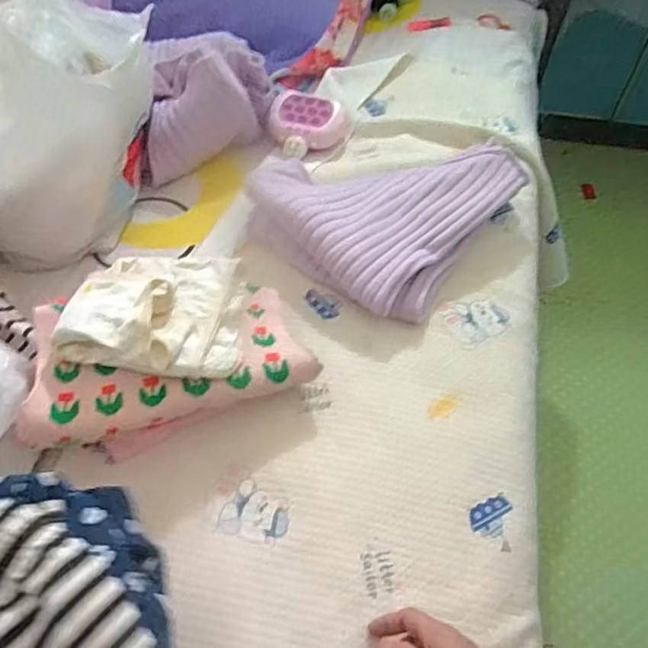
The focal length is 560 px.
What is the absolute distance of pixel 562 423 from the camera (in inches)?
43.98

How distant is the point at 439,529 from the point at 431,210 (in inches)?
14.48

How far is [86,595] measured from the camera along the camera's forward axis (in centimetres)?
31.6

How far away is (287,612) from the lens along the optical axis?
0.505 metres

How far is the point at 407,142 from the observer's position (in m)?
0.819

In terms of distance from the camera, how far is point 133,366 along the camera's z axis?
1.727ft

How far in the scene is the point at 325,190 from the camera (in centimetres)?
69.6

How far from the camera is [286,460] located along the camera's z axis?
578 mm

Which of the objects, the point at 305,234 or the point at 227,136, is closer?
the point at 305,234

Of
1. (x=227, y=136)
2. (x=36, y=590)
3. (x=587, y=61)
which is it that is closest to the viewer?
(x=36, y=590)

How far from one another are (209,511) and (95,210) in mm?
391

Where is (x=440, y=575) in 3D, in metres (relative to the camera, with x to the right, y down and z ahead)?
(0.109, 0.236, 0.527)

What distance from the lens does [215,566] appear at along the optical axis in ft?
1.726

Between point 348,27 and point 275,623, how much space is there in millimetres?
870

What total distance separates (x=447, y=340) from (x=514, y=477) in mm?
167

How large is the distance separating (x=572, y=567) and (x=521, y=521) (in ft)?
1.689

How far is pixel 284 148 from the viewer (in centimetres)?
80.8

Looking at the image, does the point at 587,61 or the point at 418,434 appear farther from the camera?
the point at 587,61

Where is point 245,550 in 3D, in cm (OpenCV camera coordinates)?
(-7.4, 21.5, 53.4)

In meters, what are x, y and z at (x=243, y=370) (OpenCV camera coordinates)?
(-0.080, 0.046, 0.562)

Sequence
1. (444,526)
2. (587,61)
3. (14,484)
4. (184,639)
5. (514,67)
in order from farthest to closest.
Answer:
(587,61) → (514,67) → (444,526) → (184,639) → (14,484)

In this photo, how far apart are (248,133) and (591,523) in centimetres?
90.4

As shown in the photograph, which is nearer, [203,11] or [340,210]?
[340,210]
